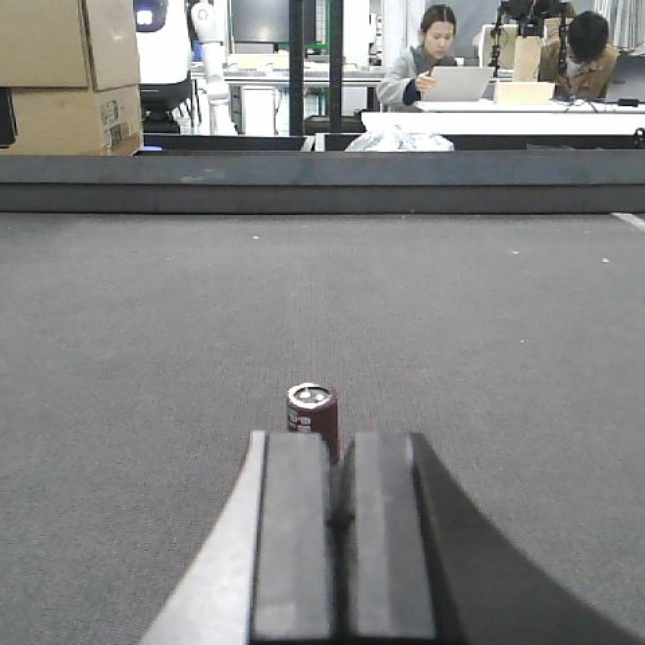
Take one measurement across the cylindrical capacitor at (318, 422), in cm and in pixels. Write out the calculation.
Actual span ≈ 3.0 cm
Edges: (286, 422), (337, 422)
Span in the image = 337 - 286 = 51 px
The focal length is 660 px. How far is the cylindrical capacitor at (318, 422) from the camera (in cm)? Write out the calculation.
Distance = focal length × actual span / span in the image = 660 × 3.0 / 51 = 38.8 cm
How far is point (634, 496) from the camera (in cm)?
36.2
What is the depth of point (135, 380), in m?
0.480
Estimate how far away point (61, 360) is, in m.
0.508
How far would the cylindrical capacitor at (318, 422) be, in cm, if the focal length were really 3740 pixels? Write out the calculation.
Distance = focal length × actual span / span in the image = 3740 × 3.0 / 51 = 220.0 cm
